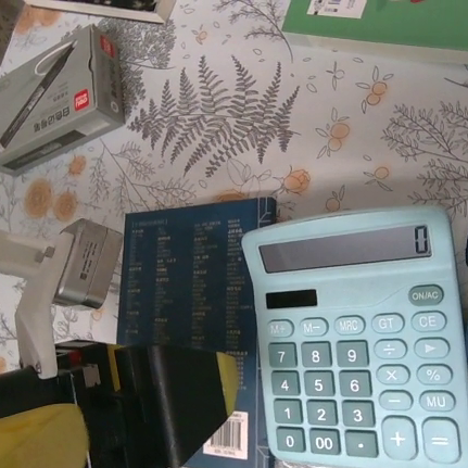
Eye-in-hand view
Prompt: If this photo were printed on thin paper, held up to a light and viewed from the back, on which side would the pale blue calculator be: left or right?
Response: left

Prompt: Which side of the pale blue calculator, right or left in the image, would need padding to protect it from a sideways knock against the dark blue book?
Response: left

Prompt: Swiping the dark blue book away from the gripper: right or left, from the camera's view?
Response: left

